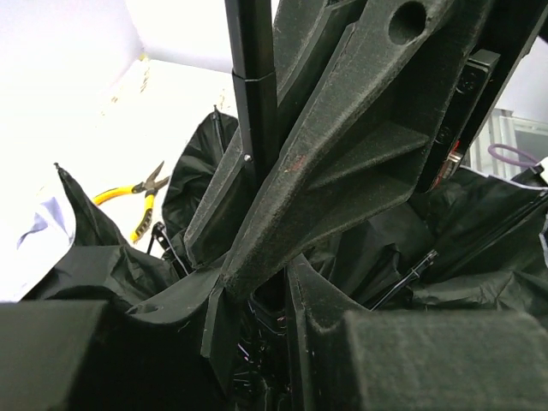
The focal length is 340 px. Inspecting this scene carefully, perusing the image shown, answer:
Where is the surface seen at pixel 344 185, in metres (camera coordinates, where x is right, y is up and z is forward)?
(0.023, 0.008, 0.112)

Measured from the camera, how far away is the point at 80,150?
62.6 cm

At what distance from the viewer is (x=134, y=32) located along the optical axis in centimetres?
75.0

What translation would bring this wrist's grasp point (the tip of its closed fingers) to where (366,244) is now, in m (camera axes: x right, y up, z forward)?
(0.080, -0.010, 0.125)

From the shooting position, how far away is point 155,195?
571 millimetres

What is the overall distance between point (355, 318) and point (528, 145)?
0.797 meters

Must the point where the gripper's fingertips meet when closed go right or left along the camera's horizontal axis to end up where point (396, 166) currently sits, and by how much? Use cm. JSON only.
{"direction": "right", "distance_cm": 4.9}

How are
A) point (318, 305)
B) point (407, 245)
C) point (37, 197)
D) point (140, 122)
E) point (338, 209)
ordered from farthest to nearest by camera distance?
point (140, 122), point (37, 197), point (407, 245), point (338, 209), point (318, 305)

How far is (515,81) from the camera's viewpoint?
644 mm

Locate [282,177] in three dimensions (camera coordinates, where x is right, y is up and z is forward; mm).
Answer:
(1, 8, 86)

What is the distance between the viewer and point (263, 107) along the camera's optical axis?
0.075 metres

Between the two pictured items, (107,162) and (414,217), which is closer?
(414,217)

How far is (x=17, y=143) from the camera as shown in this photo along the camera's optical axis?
1.764ft

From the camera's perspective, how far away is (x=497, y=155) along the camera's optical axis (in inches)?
24.85

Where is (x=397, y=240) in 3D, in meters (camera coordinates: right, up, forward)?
(0.098, -0.025, 0.270)

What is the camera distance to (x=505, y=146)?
0.639m

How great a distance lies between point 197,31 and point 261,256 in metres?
0.763

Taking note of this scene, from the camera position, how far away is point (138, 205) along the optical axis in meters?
0.561

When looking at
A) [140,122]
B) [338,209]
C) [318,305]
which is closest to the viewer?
[318,305]

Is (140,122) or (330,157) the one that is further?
(140,122)

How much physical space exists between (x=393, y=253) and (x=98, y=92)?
0.678 meters

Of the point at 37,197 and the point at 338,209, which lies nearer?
the point at 338,209

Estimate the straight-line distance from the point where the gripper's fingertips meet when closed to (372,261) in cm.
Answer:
14.6

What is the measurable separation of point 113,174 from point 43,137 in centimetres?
13.4

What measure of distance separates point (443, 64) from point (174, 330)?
95 millimetres

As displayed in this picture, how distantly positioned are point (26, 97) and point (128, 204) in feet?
0.766

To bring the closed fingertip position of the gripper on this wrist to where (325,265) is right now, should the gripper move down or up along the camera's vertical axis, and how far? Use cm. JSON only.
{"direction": "down", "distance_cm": 2.6}
